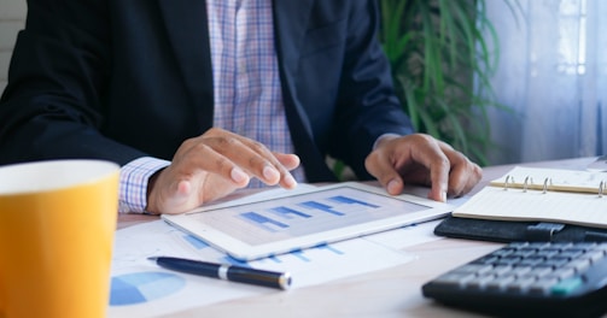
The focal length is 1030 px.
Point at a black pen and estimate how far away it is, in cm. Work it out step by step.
Location: (226, 271)
Edges: (149, 258), (290, 282)
Size in the image = sqrt((290 - 149)^2 + (282 - 258)^2) = 143 px
Physical size ≈ 11.7 cm
Distance from the camera = focal length * physical size / size in the image = 1030 * 11.7 / 143 = 84.3 cm
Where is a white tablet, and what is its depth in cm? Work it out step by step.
Location: (304, 218)
Edges: (169, 223), (451, 206)
Size in the image = sqrt((451 - 169)^2 + (223 - 206)^2) = 283 px
Physical size ≈ 27.8 cm
Distance from the camera = focal length * physical size / size in the image = 1030 * 27.8 / 283 = 101.2 cm
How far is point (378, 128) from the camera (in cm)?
144.0
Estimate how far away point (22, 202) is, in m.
0.699
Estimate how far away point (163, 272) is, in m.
0.871
